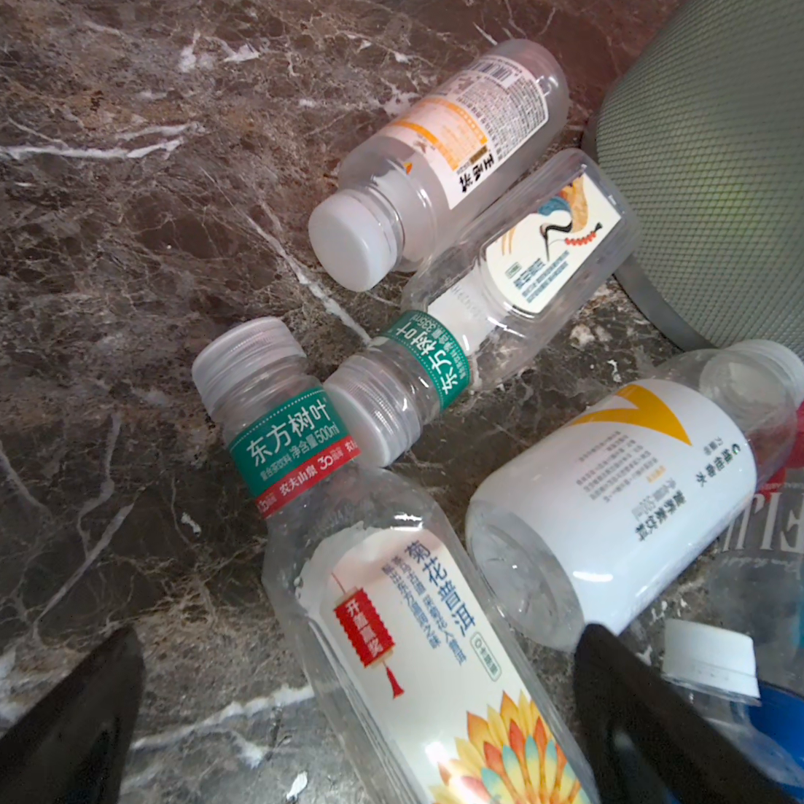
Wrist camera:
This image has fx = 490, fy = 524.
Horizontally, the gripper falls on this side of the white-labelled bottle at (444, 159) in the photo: left
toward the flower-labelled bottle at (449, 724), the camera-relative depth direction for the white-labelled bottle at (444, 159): closer
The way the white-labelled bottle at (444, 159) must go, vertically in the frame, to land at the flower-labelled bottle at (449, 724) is down.
